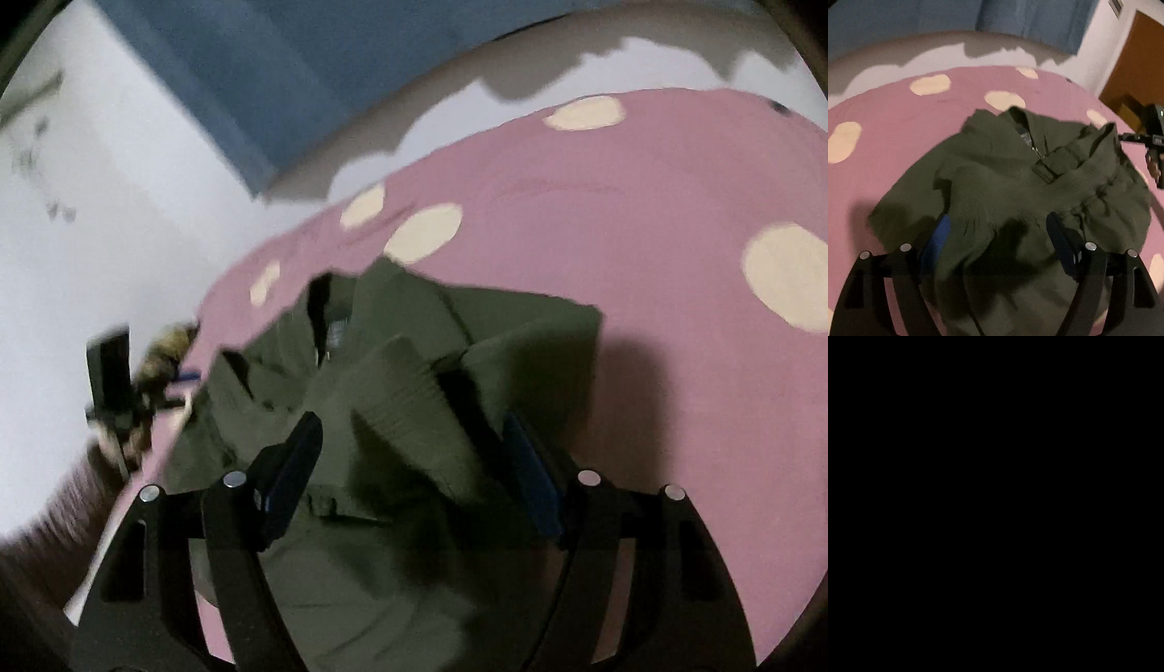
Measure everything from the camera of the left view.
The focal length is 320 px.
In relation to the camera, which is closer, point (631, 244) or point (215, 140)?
point (631, 244)

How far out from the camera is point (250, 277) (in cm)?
72.7

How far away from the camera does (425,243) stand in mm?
384

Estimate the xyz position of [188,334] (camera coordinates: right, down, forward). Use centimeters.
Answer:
(-72.5, -0.3, 83.6)

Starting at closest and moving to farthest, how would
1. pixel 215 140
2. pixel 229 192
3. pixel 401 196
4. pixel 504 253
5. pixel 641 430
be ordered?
1. pixel 641 430
2. pixel 504 253
3. pixel 401 196
4. pixel 215 140
5. pixel 229 192

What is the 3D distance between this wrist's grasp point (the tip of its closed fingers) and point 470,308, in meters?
0.15

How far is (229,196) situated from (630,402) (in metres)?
1.20

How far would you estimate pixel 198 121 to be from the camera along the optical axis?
0.57 meters

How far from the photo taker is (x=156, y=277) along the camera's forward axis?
1.03 meters

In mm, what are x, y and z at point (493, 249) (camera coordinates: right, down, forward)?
(81, -90, 321)

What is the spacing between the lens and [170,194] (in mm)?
915

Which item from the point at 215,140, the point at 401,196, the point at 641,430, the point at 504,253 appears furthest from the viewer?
the point at 215,140

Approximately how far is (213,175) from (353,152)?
55.1 centimetres

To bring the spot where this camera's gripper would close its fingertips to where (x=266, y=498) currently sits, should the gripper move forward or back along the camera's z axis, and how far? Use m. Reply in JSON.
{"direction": "back", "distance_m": 0.060}

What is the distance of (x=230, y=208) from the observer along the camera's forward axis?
0.95m

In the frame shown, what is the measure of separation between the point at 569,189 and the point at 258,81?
2.184 ft

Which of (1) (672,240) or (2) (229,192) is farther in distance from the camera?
(2) (229,192)

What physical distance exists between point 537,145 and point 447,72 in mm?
316

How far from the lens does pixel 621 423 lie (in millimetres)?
177

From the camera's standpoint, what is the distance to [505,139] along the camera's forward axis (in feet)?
1.31

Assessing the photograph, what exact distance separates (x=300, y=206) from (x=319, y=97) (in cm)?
42.6

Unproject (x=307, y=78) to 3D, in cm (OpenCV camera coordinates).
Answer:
(-22.1, -52.3, 46.9)

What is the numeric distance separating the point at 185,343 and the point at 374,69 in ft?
2.99

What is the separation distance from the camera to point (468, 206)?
0.38 meters

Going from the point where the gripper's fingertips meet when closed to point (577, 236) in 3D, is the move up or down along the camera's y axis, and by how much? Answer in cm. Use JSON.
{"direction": "up", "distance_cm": 12.9}

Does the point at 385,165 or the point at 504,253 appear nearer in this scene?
the point at 504,253

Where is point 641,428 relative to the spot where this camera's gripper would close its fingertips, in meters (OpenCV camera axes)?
(0.147, 0.025, 0.037)
